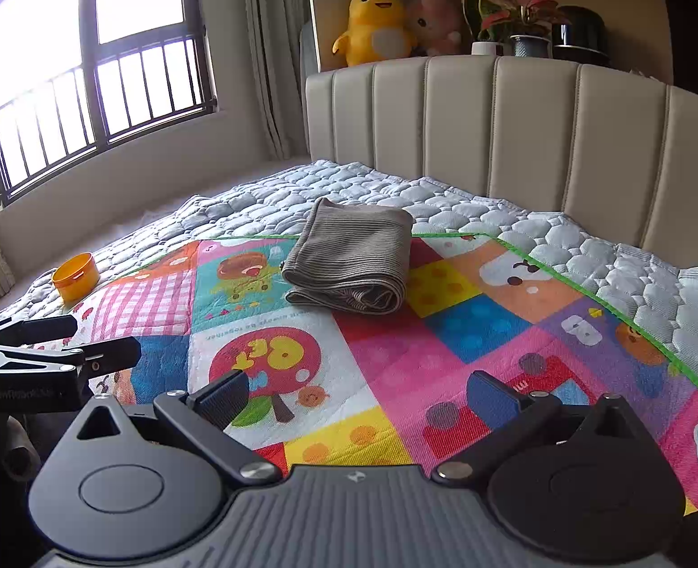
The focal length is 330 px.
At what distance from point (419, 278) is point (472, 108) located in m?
0.465

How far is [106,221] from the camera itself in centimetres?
142.8

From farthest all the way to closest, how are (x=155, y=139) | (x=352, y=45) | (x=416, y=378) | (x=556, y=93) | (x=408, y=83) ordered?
(x=155, y=139), (x=352, y=45), (x=408, y=83), (x=556, y=93), (x=416, y=378)

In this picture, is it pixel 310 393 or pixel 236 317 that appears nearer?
pixel 310 393

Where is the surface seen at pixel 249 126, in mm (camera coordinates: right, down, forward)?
(-587, -923, 1759)

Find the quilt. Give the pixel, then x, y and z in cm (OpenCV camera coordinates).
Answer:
(577, 254), at (39.3, -5.3, 48.0)

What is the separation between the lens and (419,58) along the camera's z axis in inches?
28.38

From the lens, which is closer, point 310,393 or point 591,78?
point 310,393

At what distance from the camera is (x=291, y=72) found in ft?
5.504

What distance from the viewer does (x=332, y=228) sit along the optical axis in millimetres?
482

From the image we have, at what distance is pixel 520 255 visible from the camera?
47.7cm

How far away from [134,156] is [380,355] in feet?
5.745

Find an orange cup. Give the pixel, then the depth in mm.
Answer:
[75,277], 551 mm

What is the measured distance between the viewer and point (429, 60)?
2.267 feet

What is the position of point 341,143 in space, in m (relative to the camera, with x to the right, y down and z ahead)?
(-0.025, -0.466, 1.043)

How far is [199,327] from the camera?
436 millimetres

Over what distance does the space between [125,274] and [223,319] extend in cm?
32.1

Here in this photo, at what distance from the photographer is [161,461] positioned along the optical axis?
5.2 cm

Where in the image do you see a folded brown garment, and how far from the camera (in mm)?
[350, 259], 433 mm

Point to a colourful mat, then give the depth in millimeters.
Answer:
(465, 348), 347 millimeters

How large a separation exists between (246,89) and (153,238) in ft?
4.410
